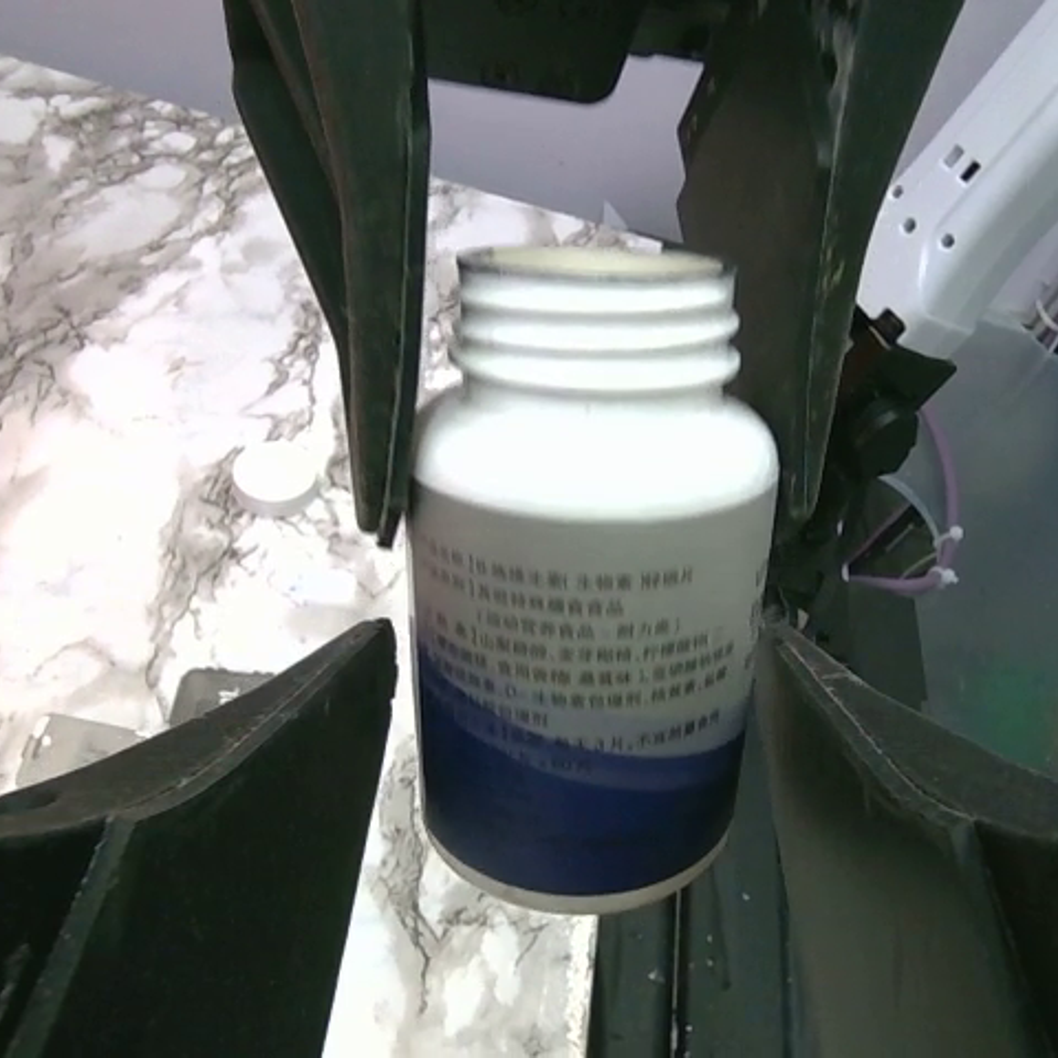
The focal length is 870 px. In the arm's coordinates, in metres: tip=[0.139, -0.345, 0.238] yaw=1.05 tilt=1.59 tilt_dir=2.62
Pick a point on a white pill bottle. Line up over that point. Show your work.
White pill bottle: at (591, 512)
Going straight down, the gripper lands at: (572, 648)
Error right in the picture ≈ -0.009 m (measured parallel to the ground, though from here the point appears right of the landing spot)
Error up in the picture ≈ -0.021 m (measured parallel to the ground, though from here the point appears above the landing spot)
Picture right, in the arm's axes = (cos(yaw), sin(yaw)) = (cos(1.05), sin(1.05)) = (0.498, 0.867)
Picture up, in the arm's axes = (-sin(yaw), cos(yaw)) = (-0.867, 0.498)
Move = error right × picture right + error up × picture up = -0.009 × (0.498, 0.867) + (-0.021) × (-0.867, 0.498) = (0.014, -0.018) m
Target = tip + move = (0.139, -0.345) + (0.014, -0.018) = (0.153, -0.363) m
Length of the move = √(0.014² + (-0.018)²) = 0.023 m
Lined up before the move (within 0.02 m)? 0.023 ≥ 0.02, so no
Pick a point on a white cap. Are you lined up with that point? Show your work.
White cap: at (274, 474)
Going straight down, the gripper lands at: (572, 648)
Error right in the picture ≈ -0.111 m
Error up in the picture ≈ 0.214 m
Picture right, in the arm's axes = (cos(yaw), sin(yaw)) = (cos(1.05), sin(1.05)) = (0.498, 0.867)
Picture up, in the arm's axes = (-sin(yaw), cos(yaw)) = (-0.867, 0.498)
Move = error right × picture right + error up × picture up = -0.111 × (0.498, 0.867) + 0.214 × (-0.867, 0.498) = (-0.241, 0.010) m
Target = tip + move = (0.139, -0.345) + (-0.241, 0.010) = (-0.102, -0.335) m
Length of the move = √((-0.241)² + 0.010²) = 0.241 m
Lined up (within 0.02 m)? 0.241 ≥ 0.02, so no
